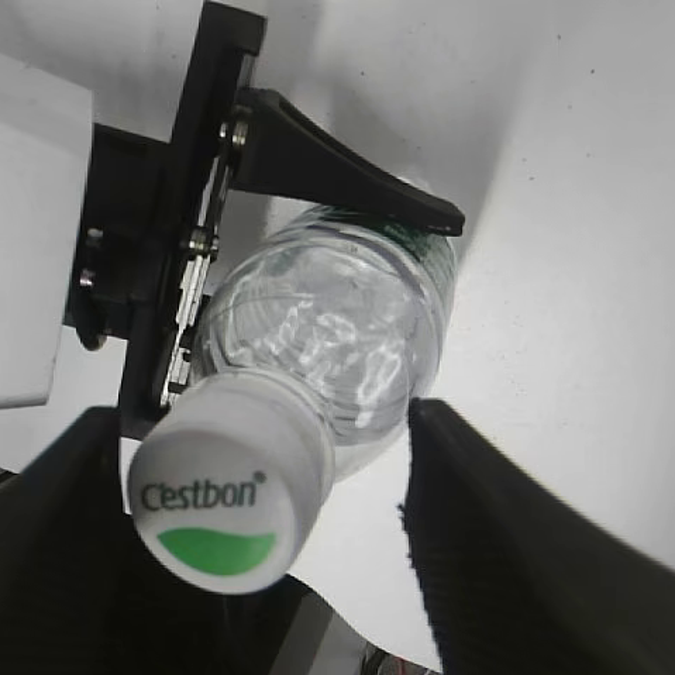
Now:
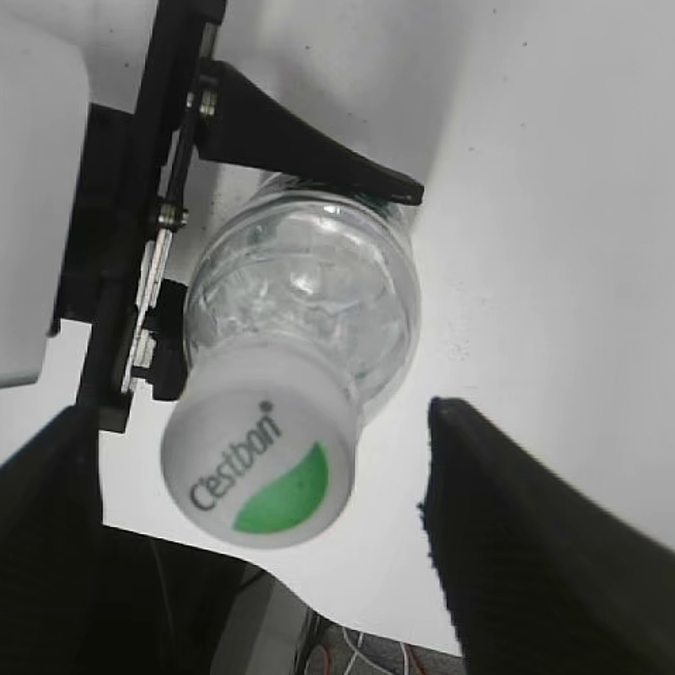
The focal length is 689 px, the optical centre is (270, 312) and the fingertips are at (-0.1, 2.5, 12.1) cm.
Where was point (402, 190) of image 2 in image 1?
[440, 222]
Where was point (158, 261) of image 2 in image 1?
[196, 282]
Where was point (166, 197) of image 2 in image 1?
[203, 222]
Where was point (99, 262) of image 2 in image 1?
[128, 287]
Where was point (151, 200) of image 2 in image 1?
[184, 227]
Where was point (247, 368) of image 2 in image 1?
[207, 414]
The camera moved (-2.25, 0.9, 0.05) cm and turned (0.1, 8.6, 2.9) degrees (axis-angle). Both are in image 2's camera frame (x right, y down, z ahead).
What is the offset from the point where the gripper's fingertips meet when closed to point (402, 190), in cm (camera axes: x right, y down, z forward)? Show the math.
Same point in image 1: (440, 222)
Lens distortion: small
Without the rotation = (440, 222) rotated by (-0.1, -8.6, -2.9) degrees = (329, 220)
Parallax in x = 329 − 402 = -73 px
Pixels from centre = 329 − 270 = 59 px
Depth = (focal length × move right − pixels from centre × move ahead) / parallax = (689 × (-2.25) − 59 × 0.05) / (-73) = (-1550.25 − 2.95) / (-73) = -1553.2 / (-73) = 21.3 cm
Right of the camera = (x − centre x) × depth / focal length = (402 − 270) × 21.3 / 689 = 4.1 cm
Down from the camera = (y − centre y) × depth / focal length = (190 − 312) × 21.3 / 689 = -3.8 cm
From the fingertips = (right, down, depth) − fingertips = (4.1, -3.8, 21.3) − (-0.1, 2.5, 12.1) = (4.2, -6.3, 9.2) cm
Between the fingers? no
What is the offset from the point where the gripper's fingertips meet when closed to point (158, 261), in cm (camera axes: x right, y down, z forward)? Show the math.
Same point in image 1: (196, 282)
Lens distortion: small
Without the rotation = (196, 282) rotated by (-0.1, -8.6, -2.9) degrees = (87, 289)
Parallax in x = 87 − 158 = -71 px
Pixels from centre = 87 − 270 = -183 px
Depth = (focal length × move right − pixels from centre × move ahead) / parallax = (689 × (-2.25) − (-183) × 0.05) / (-71) = (-1550.25 − (-9.15)) / (-71) = -1541.1 / (-71) = 21.7 cm
Right of the camera = (x − centre x) × depth / focal length = (158 − 270) × 21.7 / 689 = -3.5 cm
Down from the camera = (y − centre y) × depth / focal length = (261 − 312) × 21.7 / 689 = -1.6 cm
From the fingertips = (right, down, depth) − fingertips = (-3.5, -1.6, 21.7) − (-0.1, 2.5, 12.1) = (-3.4, -4.1, 9.6) cm
Between the fingers? no
